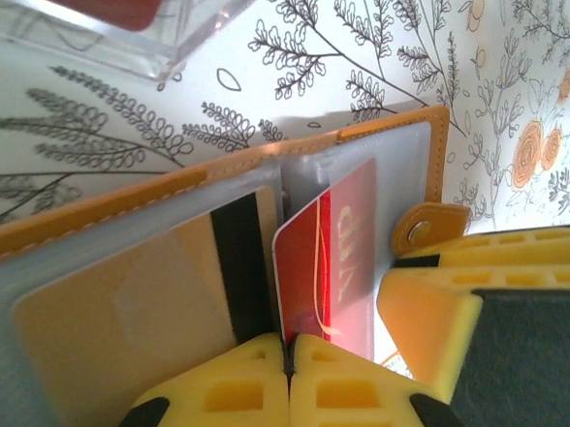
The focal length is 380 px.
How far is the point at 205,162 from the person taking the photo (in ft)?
0.280

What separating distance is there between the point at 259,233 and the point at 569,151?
0.281 m

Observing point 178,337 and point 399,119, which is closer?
point 178,337

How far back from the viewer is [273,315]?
0.089m

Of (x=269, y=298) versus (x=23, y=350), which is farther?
(x=269, y=298)

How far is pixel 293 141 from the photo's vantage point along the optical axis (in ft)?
0.323

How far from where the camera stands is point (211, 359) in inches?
2.96

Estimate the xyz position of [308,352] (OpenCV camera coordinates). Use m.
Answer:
(0.005, 0.030, 0.080)

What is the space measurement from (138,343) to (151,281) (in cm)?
1.1

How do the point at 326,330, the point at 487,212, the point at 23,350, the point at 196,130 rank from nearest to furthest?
1. the point at 23,350
2. the point at 196,130
3. the point at 326,330
4. the point at 487,212

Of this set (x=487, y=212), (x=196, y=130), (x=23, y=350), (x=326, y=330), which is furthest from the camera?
(x=487, y=212)

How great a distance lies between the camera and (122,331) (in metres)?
0.064

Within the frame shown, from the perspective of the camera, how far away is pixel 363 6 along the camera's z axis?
4.16 inches

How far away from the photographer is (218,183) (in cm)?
7.9

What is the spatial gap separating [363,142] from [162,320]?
72 millimetres

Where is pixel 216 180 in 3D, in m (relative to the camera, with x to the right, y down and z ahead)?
(-0.014, -0.007, 0.079)

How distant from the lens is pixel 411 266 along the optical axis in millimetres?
132

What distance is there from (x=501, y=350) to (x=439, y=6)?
4.34 inches

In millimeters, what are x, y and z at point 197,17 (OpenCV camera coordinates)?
(-18, -40, 77)

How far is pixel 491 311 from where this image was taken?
89mm

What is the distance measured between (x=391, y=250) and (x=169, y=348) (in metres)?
0.086

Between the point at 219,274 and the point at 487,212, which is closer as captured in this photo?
the point at 219,274

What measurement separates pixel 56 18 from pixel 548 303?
111 mm
